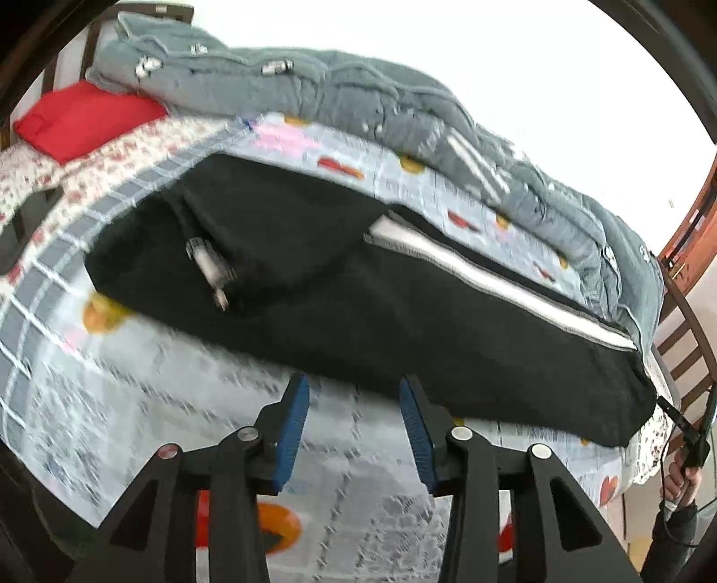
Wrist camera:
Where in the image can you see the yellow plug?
not in view

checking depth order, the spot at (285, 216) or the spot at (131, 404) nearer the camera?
spot at (131, 404)

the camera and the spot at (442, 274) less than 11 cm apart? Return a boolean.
false

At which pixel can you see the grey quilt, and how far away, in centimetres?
(359, 98), 44 cm

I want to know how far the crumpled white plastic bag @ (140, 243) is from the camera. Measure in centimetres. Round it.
not visible

